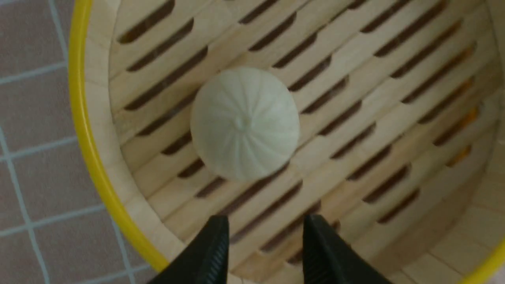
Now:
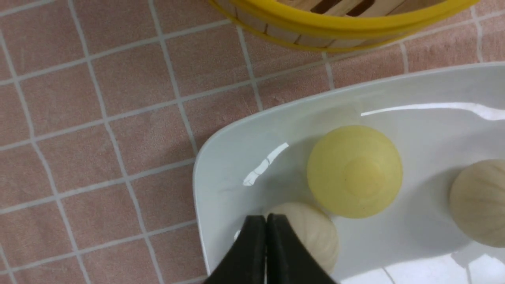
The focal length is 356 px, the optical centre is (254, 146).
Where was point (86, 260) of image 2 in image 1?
out of view
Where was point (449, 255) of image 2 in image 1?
out of view
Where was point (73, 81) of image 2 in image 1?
out of view
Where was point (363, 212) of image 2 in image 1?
out of view
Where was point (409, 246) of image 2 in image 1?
out of view
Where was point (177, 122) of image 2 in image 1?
out of view
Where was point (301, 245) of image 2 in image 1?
on the gripper
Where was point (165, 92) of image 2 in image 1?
out of view
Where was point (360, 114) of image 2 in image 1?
out of view
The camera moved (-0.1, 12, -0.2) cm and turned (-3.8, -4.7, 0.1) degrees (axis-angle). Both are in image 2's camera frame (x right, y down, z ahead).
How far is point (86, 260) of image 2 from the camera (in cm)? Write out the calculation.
Match in image 1: out of view, so can't triangulate
Depth ≈ 23.9 cm
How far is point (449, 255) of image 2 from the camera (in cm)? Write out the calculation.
Match in image 1: out of view, so can't triangulate
Depth ≈ 24.6 cm
